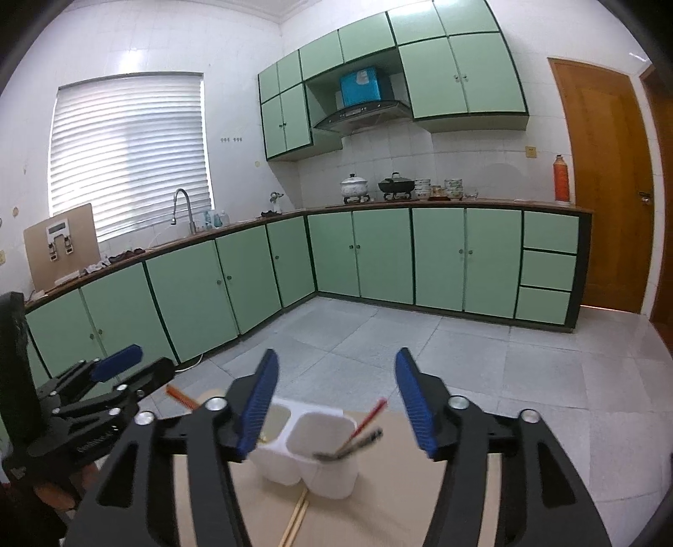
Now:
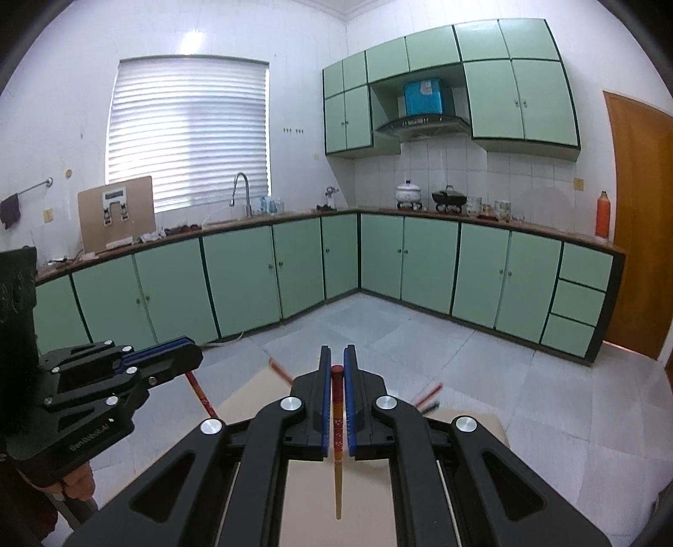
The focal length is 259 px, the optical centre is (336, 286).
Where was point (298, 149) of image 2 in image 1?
[238, 157]
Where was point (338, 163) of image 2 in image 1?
[280, 167]
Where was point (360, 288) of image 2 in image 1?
[317, 292]
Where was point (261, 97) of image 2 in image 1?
[197, 109]
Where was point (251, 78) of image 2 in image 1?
[186, 91]
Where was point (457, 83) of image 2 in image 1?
[394, 70]
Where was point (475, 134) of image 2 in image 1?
[416, 115]
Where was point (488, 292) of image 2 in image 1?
[451, 275]
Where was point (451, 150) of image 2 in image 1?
[394, 137]
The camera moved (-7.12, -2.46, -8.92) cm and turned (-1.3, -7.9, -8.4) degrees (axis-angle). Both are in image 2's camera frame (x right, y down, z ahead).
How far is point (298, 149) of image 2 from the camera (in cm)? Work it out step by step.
Match in image 1: (238, 157)
Lens distortion: too large to triangulate
Estimated depth ≈ 226.8 cm
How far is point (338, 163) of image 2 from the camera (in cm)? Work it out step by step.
Match in image 1: (280, 167)
Lens distortion: too large to triangulate
Estimated depth ≈ 265.1 cm
